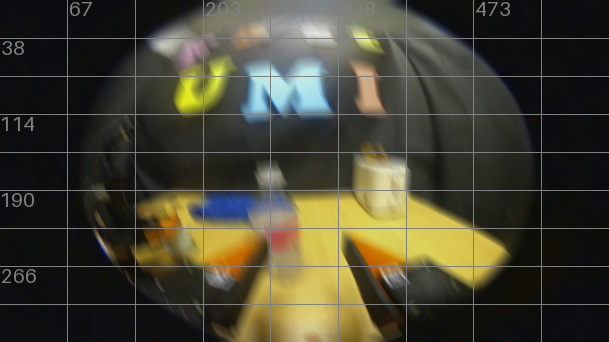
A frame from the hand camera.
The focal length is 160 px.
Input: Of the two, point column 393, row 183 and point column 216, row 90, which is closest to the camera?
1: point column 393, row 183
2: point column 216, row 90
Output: 1: point column 393, row 183
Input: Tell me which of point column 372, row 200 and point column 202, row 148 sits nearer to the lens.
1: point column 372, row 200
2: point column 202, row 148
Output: 1: point column 372, row 200
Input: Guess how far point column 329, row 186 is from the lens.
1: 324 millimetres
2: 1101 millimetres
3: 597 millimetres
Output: 3: 597 millimetres
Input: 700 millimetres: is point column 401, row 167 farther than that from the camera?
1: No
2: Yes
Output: 1: No
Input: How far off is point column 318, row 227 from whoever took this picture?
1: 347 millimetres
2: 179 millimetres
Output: 1: 347 millimetres
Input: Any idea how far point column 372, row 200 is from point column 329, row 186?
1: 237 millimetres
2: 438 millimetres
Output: 1: 237 millimetres
